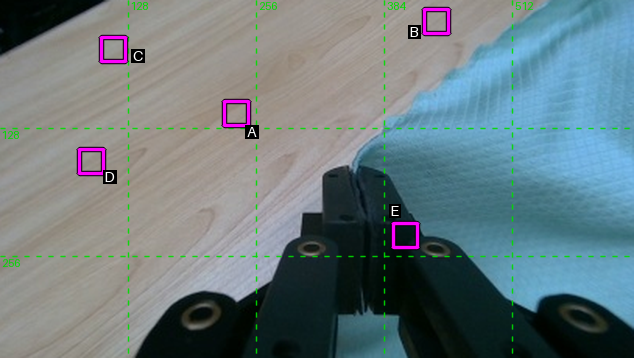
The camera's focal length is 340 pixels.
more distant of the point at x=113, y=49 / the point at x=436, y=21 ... The point at x=113, y=49
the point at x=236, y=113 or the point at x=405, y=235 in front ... The point at x=405, y=235
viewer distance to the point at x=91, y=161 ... 8.0 inches
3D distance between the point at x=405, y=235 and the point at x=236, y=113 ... 6.0 inches
